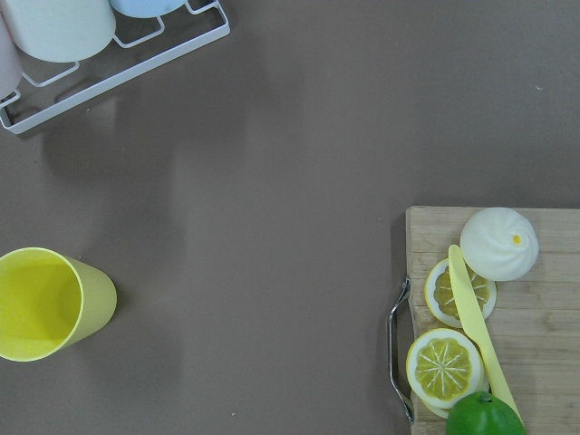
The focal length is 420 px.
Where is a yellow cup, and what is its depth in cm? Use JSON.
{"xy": [57, 299], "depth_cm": 35.8}
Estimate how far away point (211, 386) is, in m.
0.353
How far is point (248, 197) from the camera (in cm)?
38.1
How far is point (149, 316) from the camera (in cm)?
36.3
